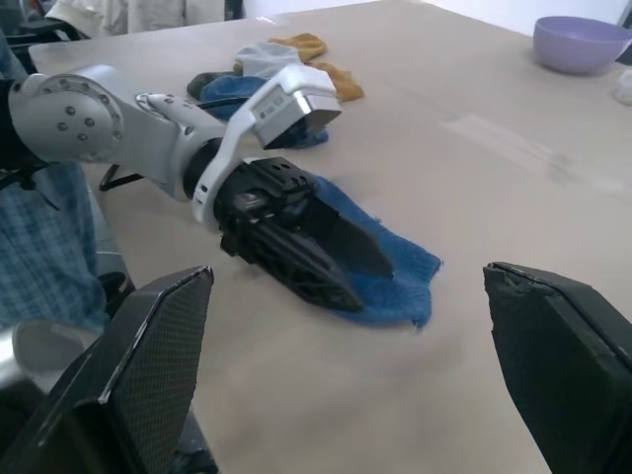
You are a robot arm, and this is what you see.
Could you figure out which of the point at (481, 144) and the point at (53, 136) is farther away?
point at (481, 144)
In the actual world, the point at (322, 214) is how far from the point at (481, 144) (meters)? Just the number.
0.222
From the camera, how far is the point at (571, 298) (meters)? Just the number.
0.070
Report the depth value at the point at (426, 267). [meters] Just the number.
0.248
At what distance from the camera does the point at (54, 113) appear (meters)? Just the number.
0.227
